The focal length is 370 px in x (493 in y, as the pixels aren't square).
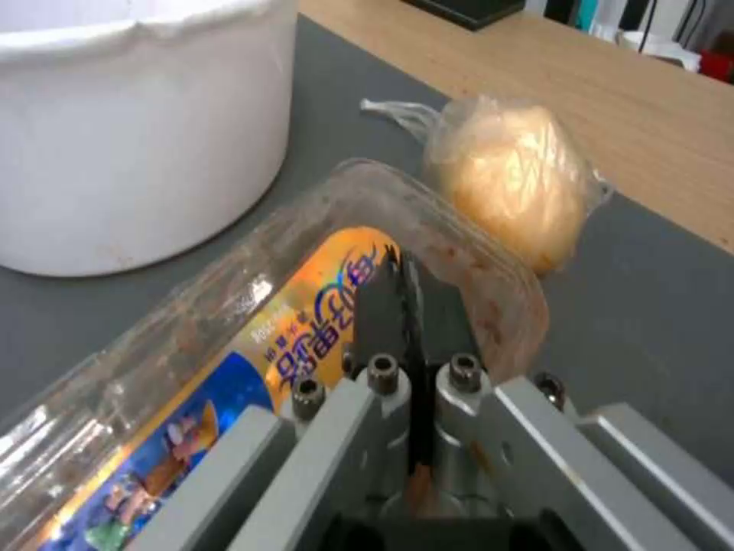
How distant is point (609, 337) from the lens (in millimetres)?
178

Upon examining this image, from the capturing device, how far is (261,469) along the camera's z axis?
70 millimetres

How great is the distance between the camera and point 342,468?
69mm

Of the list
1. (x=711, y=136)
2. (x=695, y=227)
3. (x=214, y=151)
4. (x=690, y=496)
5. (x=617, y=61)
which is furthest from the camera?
(x=617, y=61)

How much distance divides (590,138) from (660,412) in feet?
0.66

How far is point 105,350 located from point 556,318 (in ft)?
0.68

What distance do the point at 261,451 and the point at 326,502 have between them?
0.01 m

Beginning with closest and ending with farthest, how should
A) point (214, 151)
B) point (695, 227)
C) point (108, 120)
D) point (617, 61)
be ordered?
1. point (108, 120)
2. point (214, 151)
3. point (695, 227)
4. point (617, 61)

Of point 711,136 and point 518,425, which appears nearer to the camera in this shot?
point 518,425

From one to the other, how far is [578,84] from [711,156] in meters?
0.12

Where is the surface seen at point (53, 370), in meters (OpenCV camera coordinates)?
(-0.130, 0.029, 0.152)

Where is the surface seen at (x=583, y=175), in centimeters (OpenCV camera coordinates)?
(10.7, -3.7, 18.3)

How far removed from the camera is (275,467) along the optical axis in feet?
0.24

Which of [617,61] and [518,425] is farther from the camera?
[617,61]

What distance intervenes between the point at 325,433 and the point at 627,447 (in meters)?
0.06

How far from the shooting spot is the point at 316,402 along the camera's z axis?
0.09 metres

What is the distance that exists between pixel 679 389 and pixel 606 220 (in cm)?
9.6

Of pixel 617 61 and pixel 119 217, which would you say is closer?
pixel 119 217

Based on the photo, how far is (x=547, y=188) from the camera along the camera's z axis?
0.18m

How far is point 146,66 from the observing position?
0.461 feet

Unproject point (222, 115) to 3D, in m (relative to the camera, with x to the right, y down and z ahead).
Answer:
(-0.070, -0.057, 0.177)

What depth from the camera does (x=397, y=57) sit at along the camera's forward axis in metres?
0.38

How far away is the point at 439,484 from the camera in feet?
0.32
